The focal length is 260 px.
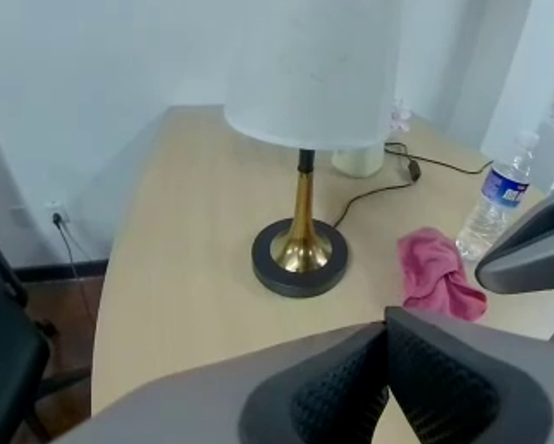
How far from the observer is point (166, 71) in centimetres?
80.5

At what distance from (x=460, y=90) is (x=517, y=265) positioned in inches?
53.67

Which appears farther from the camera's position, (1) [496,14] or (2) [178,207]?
(1) [496,14]

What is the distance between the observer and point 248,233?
1.369 ft

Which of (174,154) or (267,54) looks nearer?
(267,54)

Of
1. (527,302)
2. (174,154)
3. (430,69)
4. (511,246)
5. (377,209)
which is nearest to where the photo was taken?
(511,246)

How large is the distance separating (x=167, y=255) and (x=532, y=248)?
40.9 cm

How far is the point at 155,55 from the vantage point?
768mm

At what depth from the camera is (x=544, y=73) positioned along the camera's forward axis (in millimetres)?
721

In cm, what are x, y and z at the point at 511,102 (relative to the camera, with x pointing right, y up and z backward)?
(110.6, 58.1, -82.0)

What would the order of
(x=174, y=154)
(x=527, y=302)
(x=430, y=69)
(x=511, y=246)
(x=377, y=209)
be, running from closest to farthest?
(x=511, y=246) < (x=527, y=302) < (x=377, y=209) < (x=174, y=154) < (x=430, y=69)

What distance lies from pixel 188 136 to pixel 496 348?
0.733m

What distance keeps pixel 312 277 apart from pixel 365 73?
9.57 inches

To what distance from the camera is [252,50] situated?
0.161 m

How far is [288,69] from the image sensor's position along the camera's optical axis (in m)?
0.156

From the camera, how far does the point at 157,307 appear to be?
1.052 ft

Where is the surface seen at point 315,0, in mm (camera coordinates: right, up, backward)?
(13, 136, -129)

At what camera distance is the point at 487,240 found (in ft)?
1.025

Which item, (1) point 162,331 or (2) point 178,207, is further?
(2) point 178,207

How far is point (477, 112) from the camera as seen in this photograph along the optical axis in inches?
36.51

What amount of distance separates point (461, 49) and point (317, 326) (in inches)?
53.64

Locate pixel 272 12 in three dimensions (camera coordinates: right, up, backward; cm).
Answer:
(-1.3, 13.2, -14.2)

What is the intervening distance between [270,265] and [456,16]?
1303 mm
